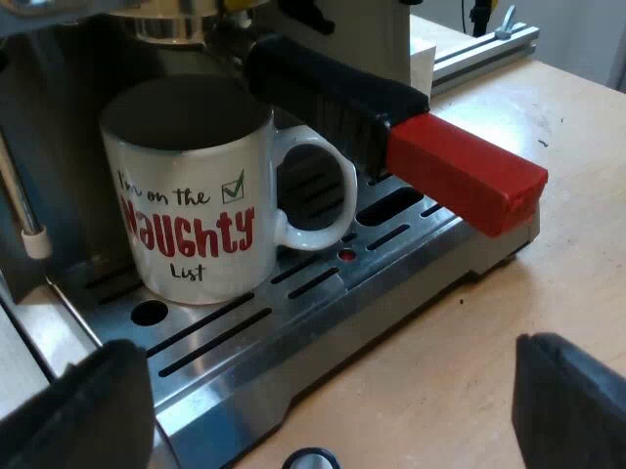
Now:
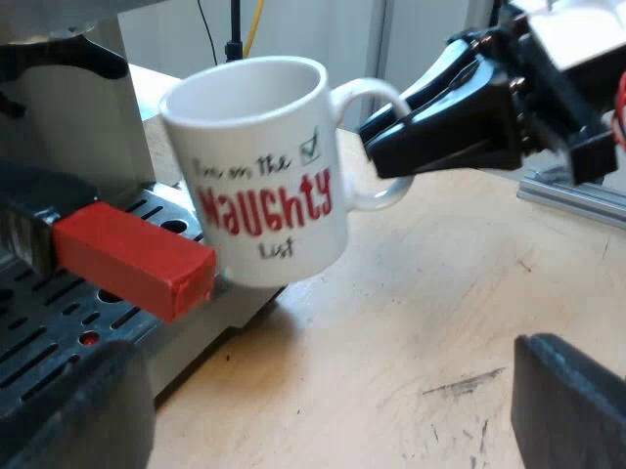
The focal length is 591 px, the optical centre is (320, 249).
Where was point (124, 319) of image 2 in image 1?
[380, 243]
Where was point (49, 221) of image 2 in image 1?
[387, 124]
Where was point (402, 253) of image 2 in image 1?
out of view
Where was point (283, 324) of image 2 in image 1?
[520, 281]
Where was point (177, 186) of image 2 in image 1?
hidden
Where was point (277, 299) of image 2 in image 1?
[517, 254]
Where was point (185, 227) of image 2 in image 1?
hidden
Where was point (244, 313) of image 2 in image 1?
[486, 260]
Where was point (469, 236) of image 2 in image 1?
out of view
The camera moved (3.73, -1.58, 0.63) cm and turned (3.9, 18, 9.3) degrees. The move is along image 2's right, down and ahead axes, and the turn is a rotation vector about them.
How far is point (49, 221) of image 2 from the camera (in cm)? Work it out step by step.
In image 1: (387, 124)
Lens distortion: small
Without the rotation = (387, 124) rotated by (-3.9, -18, -9.3) degrees = (182, 170)
Disparity in x = 182 - 49 = 133 px
Pixels from centre = 182 - 320 = -138 px
Depth = (focal length * move right - pixels from centre * move ahead) / disparity = (591 * 3.73 - (-138) * 0.63) / 133 = (2204.43 - (-86.94)) / 133 = 2291.37 / 133 = 17.2 cm
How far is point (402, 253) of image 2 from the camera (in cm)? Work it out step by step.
In image 1: out of view, so can't triangulate
Depth by eye: about 51.7 cm
